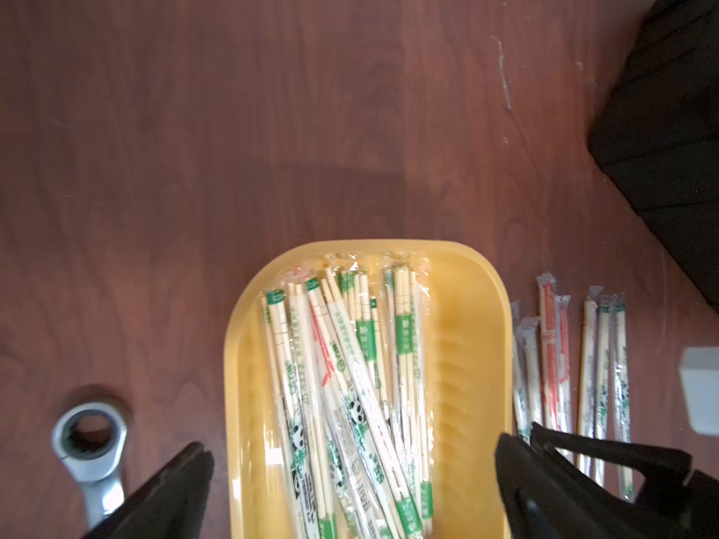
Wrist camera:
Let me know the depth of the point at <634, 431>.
The camera is 0.333 m from the point at <634, 431>.
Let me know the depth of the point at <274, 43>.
The camera is 0.197 m from the point at <274, 43>.
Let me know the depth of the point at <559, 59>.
The camera is 0.282 m from the point at <559, 59>.
